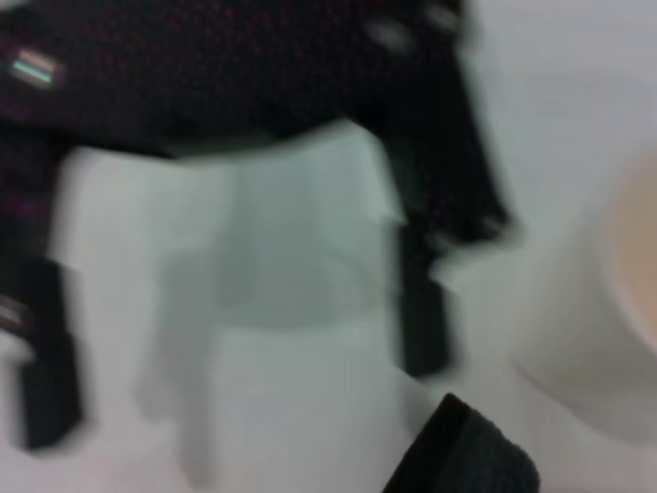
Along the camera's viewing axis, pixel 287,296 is 23cm out.
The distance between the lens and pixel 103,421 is 21cm.
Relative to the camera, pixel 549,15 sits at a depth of 30cm.
